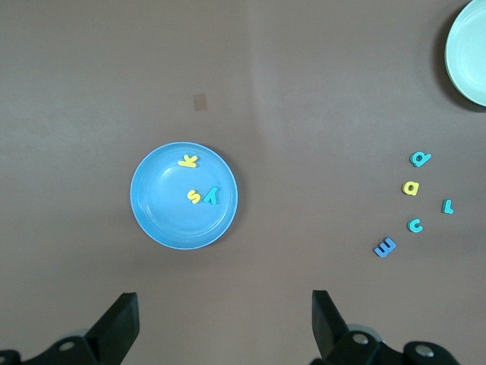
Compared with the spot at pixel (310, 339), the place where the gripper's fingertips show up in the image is higher.
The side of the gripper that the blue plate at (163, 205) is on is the left.
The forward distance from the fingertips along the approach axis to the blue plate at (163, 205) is 396 mm.
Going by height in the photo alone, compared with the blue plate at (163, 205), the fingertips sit lower.
